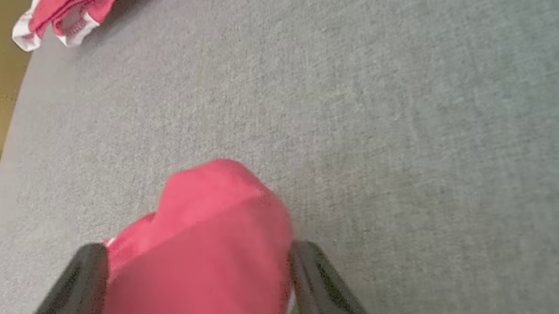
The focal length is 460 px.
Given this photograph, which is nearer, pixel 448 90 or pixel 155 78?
pixel 448 90

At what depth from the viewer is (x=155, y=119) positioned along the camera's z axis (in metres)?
0.220

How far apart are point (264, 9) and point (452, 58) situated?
0.091 m

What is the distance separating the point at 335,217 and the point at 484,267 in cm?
4.3

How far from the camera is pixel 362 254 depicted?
13.6 centimetres

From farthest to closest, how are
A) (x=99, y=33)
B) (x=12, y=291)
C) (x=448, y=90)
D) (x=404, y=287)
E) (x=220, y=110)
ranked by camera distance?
(x=99, y=33)
(x=12, y=291)
(x=220, y=110)
(x=448, y=90)
(x=404, y=287)

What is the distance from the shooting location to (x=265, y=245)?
0.103 m

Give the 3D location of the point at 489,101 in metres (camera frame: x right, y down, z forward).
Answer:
(0.058, -0.015, 0.142)

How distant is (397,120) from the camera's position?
0.153 meters

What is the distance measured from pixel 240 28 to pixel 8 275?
0.619ft

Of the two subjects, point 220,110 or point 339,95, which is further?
point 220,110

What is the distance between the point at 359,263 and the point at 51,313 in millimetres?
88

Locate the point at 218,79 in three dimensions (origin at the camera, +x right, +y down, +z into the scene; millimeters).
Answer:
(-28, -34, 208)

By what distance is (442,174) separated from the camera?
137 millimetres

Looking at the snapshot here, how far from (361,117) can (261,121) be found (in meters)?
0.040

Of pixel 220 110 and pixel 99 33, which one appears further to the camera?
pixel 99 33

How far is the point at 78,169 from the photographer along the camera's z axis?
24.0 cm

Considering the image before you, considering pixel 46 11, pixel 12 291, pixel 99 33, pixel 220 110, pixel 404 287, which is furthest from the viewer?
pixel 99 33

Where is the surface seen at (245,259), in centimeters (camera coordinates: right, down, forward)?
(-0.7, 2.2, 9.8)

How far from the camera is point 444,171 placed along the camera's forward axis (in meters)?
0.137

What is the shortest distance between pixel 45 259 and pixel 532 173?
0.693 ft

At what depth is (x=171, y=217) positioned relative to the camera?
0.373ft

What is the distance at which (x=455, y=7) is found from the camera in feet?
0.537
